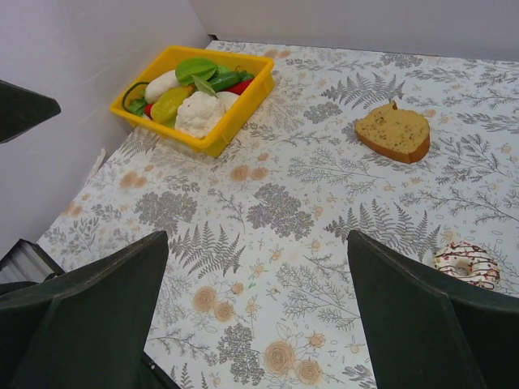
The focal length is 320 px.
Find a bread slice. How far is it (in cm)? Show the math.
Location: (395, 133)
Opposite edges: (366, 117), (428, 148)
Size in pixels = √((428 − 366)² + (148 − 117)²) = 69 px
True size ≈ 11.1 cm
Distance from the camera = focal length × true size / size in pixels = 320 × 11.1 / 69 = 51.5 cm
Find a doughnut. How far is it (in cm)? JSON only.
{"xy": [465, 255], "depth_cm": 37.2}
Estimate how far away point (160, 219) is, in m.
0.617
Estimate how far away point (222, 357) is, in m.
0.439
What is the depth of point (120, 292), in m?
0.100
